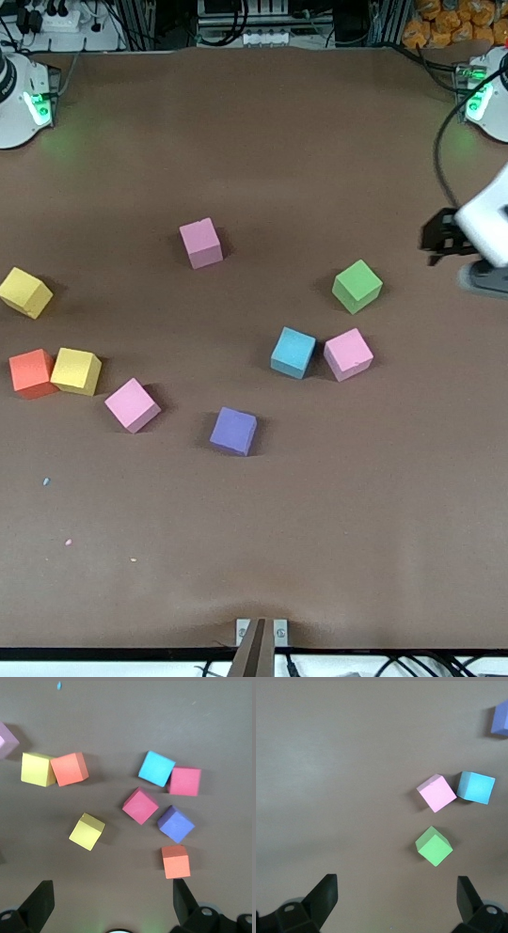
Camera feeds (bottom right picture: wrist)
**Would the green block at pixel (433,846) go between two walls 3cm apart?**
No

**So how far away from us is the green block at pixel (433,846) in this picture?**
47.2cm from the camera.

